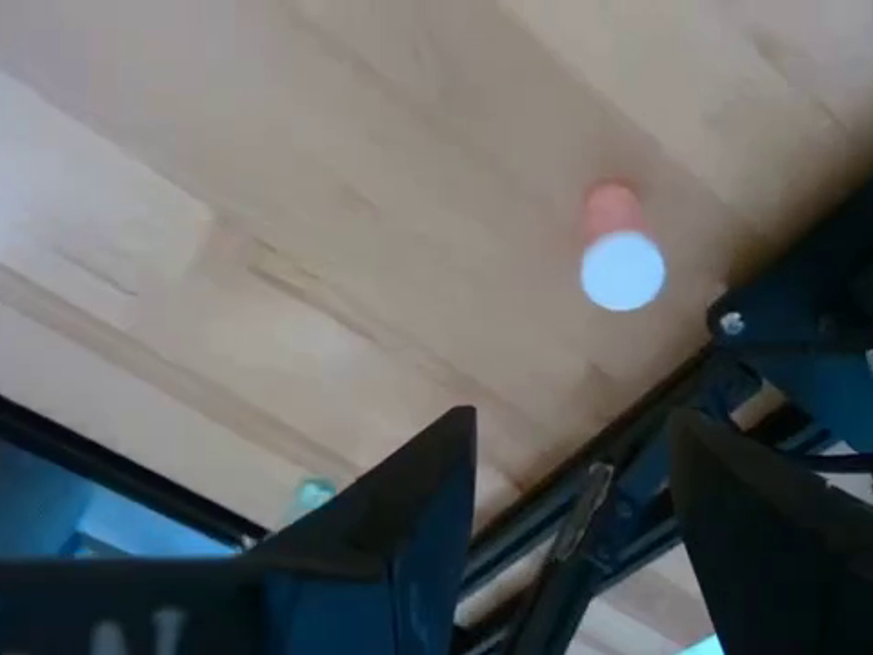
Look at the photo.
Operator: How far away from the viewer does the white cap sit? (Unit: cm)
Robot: 18.6 cm
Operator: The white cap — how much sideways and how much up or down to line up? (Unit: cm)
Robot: 2.1 cm to the right, 0.6 cm up
